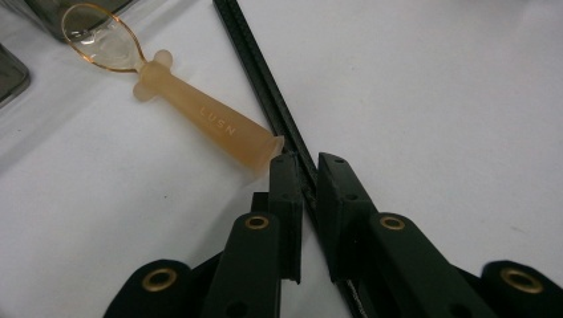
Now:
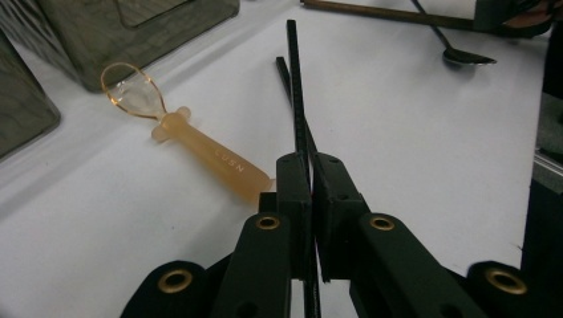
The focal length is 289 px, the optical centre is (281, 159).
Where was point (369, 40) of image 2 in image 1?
out of view
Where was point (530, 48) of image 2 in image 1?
out of view
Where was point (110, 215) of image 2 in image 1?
[93, 186]
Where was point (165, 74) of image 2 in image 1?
[148, 15]
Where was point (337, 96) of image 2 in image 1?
[358, 27]
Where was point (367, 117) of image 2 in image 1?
[395, 51]
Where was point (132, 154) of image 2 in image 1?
[113, 114]
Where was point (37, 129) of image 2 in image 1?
[3, 90]
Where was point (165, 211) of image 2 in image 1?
[154, 178]
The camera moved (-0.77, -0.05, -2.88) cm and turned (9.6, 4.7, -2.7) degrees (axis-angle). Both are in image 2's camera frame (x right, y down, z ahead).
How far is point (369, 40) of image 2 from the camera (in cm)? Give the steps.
Match in image 1: out of view, so can't triangulate
Depth ≈ 26.4 cm
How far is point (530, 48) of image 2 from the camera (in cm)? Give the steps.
Match in image 1: out of view, so can't triangulate
Depth ≈ 29.1 cm
